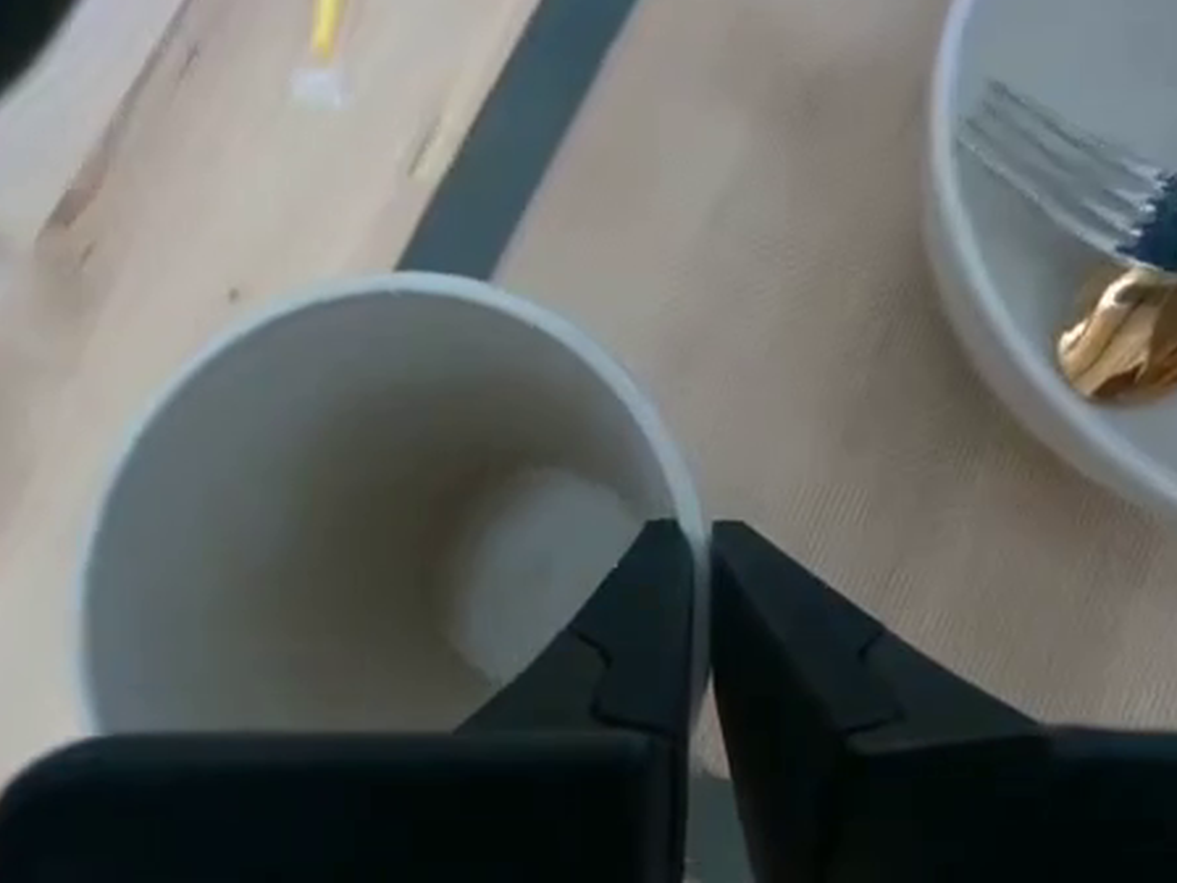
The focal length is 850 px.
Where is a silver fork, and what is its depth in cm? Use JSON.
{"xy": [1170, 224], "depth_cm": 18.9}
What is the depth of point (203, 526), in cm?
12.3
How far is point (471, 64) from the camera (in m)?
0.245
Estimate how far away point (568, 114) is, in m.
0.239
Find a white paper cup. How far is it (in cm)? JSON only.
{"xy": [398, 471], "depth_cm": 15.8}
